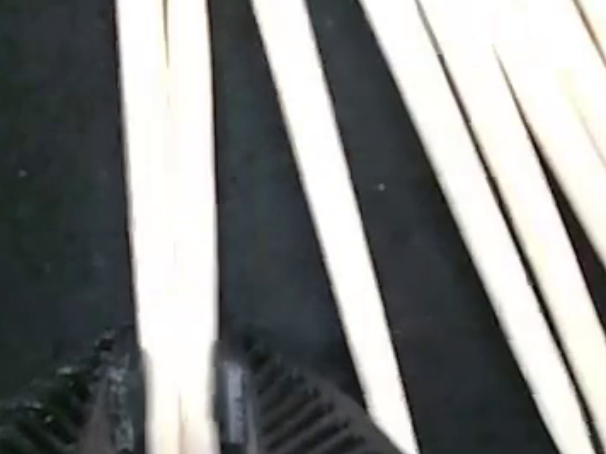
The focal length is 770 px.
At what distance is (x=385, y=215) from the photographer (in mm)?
120

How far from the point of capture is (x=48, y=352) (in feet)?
0.405

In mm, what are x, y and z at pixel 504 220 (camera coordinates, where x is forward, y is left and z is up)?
(123, -31, 1)

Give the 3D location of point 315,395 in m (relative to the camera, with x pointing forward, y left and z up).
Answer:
(0.109, -0.002, -0.024)

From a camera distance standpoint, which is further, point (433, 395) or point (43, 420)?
point (433, 395)

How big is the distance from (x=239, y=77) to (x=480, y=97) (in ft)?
0.115

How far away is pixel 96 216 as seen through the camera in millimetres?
117

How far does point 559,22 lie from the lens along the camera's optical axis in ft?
0.369

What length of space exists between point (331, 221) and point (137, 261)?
31mm

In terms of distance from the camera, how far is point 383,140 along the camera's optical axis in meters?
0.116

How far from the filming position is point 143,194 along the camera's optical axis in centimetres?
11.5

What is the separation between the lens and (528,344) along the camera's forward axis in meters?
0.127

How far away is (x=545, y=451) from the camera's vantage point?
137 mm

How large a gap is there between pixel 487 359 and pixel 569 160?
0.115ft

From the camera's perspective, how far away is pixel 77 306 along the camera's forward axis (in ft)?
0.398

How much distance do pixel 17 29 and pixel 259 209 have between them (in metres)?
0.043

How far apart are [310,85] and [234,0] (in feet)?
0.052

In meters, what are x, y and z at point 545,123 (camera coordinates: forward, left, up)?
(0.117, -0.035, 0.015)
